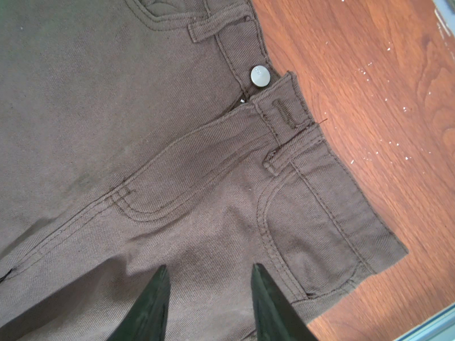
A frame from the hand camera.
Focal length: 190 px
The gap from the gripper tips to the white button is around 143 mm.
The gap from the gripper tips to the trousers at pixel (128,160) is around 118 mm.
